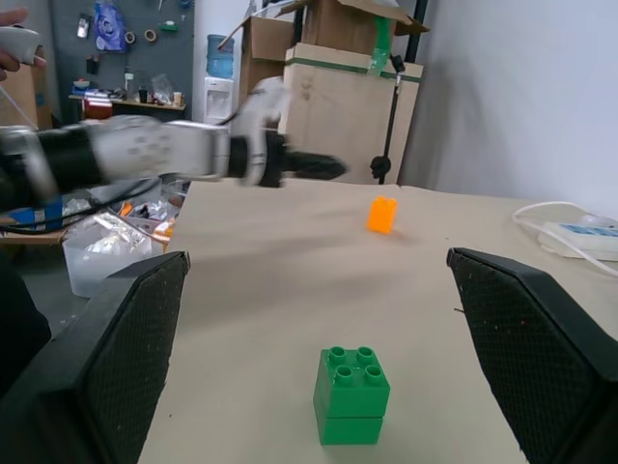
Q: From where this photo was taken, how far away is the spot at pixel (571, 258)?
A: About 54.2 cm from the camera.
Q: depth from camera for the green cube at (351, 395)
A: The camera is 20.2 cm from the green cube at (351, 395).
Q: From this vantage point, how far off is the orange-yellow cube at (381, 214)?
A: About 53.7 cm.
Q: depth of the spot at pixel (547, 250)
A: Somewhere near 56.1 cm.
Q: Going by depth from the camera, is the spot at pixel (62, 172) the nearer one relative to the spot at pixel (197, 229)? Reply YES or NO.
A: YES
Q: I need to know which is nearer the camera, the spot at pixel (166, 369) or the spot at pixel (564, 248).
A: The spot at pixel (166, 369), it seems.
Q: How far do you reckon the green cube at (351, 395) is from the orange-yellow cube at (381, 214)?
A: Just about 36.3 cm.
Q: What depth would a depth sensor at the camera report for the spot at pixel (476, 318)?
A: The camera is 9.1 cm from the spot at pixel (476, 318).
